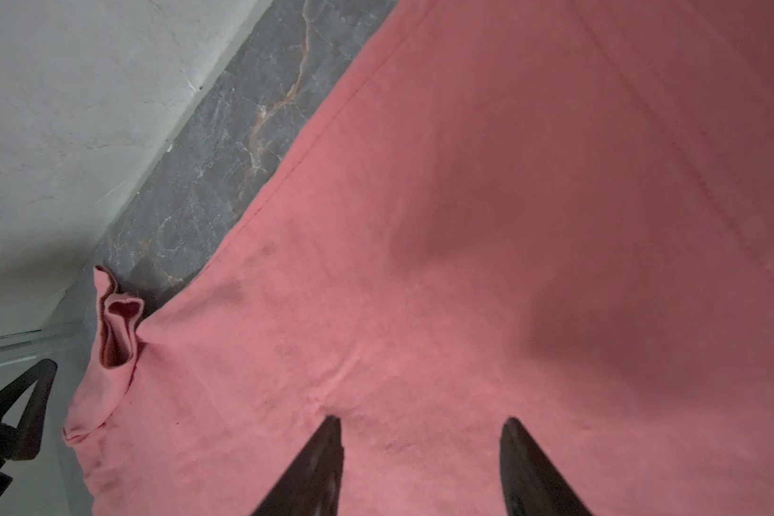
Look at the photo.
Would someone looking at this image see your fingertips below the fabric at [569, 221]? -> Yes.
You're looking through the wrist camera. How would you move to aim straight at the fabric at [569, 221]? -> Right 5.1 centimetres / up 4.8 centimetres.
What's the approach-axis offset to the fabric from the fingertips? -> 3.7 centimetres.
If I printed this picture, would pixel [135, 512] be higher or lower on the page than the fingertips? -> Lower.
